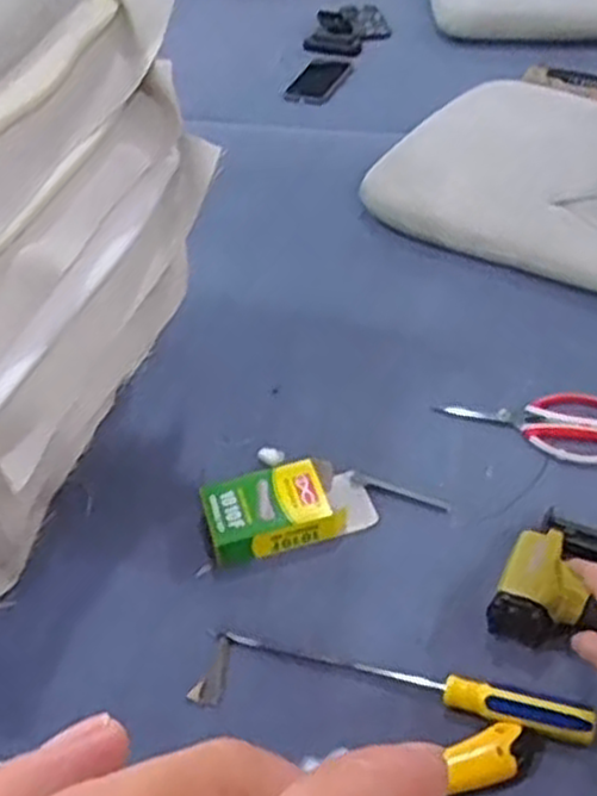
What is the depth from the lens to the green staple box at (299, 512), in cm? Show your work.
Edge pixels: (208, 536), (366, 491)
True size parallel to the image plane: about 15.5 cm
Size in pixels = sqrt((366 - 208)^2 + (536 - 491)^2) = 164 px
Focal length: about 910 px
Depth = focal length * true size / size in pixels = 910 * 15.5 / 164 = 86.0 cm
